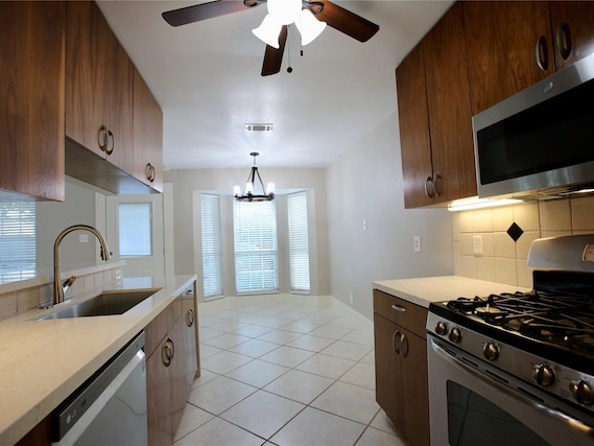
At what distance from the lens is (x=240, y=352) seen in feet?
10.1

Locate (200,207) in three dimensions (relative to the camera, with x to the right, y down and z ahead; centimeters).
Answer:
(-158, -26, 491)

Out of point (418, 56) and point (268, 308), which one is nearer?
point (418, 56)

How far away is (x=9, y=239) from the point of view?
2.86 m

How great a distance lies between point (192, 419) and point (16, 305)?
1255 mm

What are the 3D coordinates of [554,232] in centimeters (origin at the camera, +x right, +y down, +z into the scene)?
(121, 4, 142)

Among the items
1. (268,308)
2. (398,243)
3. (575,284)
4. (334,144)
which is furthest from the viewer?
(268,308)

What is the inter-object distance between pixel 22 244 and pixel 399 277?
3.72 m

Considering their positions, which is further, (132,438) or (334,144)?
(334,144)

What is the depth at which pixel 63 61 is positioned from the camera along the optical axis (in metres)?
1.14

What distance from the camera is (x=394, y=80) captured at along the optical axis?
2248 millimetres

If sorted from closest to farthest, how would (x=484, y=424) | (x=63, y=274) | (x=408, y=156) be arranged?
(x=484, y=424)
(x=63, y=274)
(x=408, y=156)

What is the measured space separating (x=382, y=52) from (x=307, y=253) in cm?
370

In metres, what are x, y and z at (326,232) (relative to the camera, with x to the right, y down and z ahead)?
(0.49, 0.16, 5.05)

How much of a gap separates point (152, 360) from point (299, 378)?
148 cm

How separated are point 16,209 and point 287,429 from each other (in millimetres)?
3181

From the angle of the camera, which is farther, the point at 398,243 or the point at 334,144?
the point at 334,144

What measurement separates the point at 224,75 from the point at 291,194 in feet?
11.3

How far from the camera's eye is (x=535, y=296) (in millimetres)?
1298

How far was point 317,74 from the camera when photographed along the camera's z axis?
2.10 metres

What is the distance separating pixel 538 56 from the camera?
1.09m

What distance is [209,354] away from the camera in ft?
10.0

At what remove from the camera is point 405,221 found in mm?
2729
